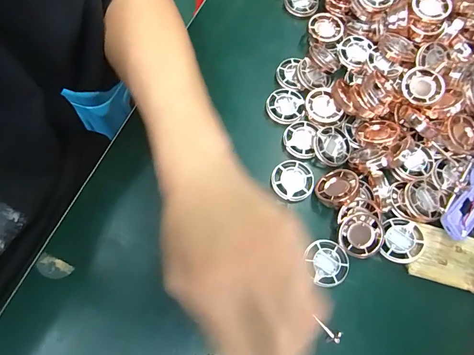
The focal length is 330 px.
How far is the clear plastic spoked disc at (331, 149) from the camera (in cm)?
32.3
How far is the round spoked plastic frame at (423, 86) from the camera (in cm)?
32.8
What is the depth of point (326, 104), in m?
0.334
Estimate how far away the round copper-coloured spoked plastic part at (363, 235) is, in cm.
29.1
